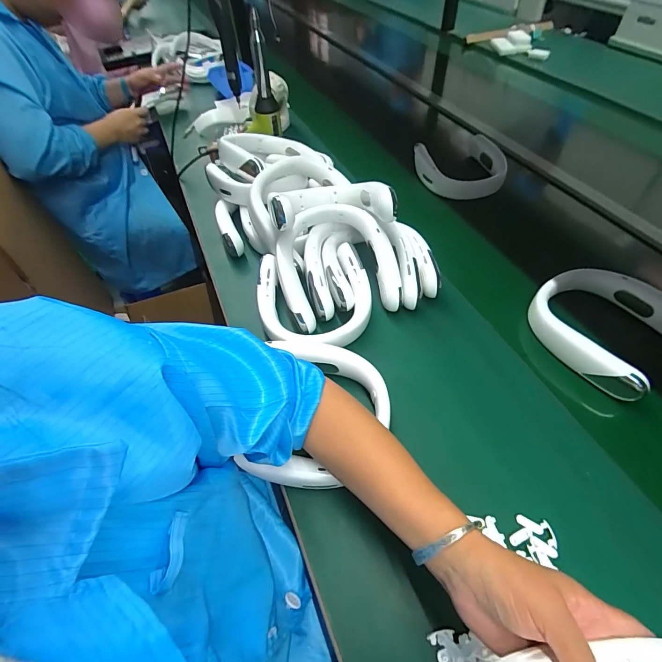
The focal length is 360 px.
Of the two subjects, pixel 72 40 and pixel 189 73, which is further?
pixel 72 40

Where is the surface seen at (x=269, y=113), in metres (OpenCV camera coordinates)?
(-0.141, -0.502, 0.835)

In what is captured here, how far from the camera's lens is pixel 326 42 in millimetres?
1585

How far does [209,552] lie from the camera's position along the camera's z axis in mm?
258

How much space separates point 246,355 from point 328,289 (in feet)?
0.94

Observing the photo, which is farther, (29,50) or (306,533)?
(29,50)

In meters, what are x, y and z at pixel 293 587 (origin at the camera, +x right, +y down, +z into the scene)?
(-0.043, 0.297, 0.420)

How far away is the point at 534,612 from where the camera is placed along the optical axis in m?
0.24

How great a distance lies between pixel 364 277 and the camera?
61.1 centimetres

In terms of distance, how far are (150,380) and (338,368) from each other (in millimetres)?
326

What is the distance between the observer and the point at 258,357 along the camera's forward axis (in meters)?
0.33

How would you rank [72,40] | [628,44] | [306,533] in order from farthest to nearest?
[72,40] → [628,44] → [306,533]

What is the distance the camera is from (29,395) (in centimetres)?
18.5

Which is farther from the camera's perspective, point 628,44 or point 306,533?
point 628,44

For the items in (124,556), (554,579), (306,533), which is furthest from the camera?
(306,533)

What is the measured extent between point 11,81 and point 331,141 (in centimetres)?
106.3

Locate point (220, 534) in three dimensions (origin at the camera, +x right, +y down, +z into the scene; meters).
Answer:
(-0.083, 0.153, 0.272)

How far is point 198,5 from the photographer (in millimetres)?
1868

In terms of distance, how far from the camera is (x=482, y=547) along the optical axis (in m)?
0.28

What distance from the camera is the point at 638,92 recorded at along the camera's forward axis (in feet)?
4.30

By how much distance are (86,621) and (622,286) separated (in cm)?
75.5

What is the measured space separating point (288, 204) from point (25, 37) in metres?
0.81

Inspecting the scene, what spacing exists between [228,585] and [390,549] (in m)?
0.21
